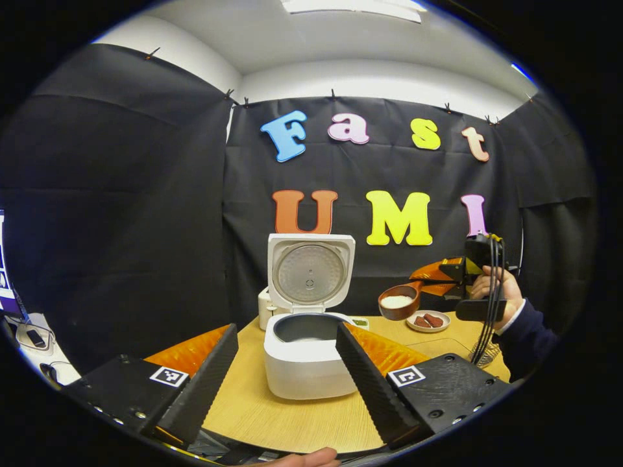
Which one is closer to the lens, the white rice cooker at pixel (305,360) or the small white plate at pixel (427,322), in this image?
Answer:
That's the white rice cooker.
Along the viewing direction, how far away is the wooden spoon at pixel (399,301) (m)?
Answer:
0.294 meters.
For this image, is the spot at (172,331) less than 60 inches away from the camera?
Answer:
yep
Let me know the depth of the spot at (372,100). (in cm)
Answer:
96.1 centimeters or so.
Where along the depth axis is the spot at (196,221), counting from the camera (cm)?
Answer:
Looks like 81.8 centimeters.
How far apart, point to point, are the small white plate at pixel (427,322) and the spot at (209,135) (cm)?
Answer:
My estimate is 140.1 centimeters.
